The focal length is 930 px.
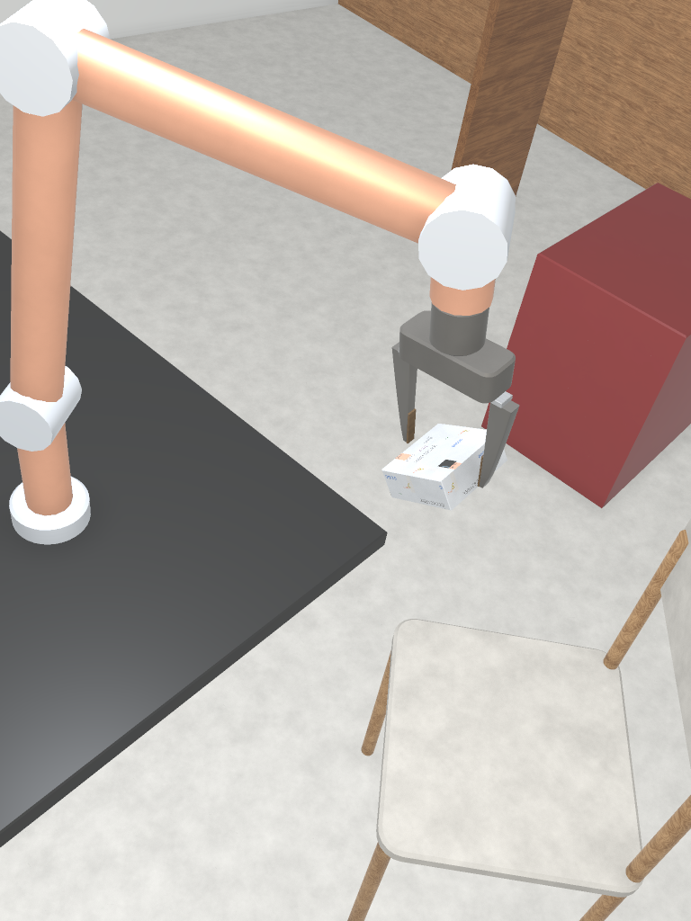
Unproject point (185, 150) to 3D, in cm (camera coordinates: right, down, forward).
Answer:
(-64.0, -124.3, 374.0)

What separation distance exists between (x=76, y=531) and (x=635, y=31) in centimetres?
356.5

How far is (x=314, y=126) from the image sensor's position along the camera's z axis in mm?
751

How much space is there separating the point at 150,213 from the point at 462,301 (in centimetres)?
281.6

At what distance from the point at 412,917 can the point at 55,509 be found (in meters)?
1.152

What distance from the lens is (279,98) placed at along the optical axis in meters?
4.183

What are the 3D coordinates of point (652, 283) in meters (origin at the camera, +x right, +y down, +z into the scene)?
(0.772, -0.444, 2.343)

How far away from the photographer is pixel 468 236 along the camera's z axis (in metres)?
0.736

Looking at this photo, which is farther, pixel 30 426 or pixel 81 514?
pixel 81 514

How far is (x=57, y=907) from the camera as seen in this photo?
67.52 inches

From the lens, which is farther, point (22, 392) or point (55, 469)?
point (55, 469)

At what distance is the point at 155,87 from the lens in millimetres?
733

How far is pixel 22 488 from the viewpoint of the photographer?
115.8 centimetres

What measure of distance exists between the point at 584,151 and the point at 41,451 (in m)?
3.732

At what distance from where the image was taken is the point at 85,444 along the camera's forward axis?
1.272m

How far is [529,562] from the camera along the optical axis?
8.056ft

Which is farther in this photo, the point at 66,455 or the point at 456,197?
the point at 66,455
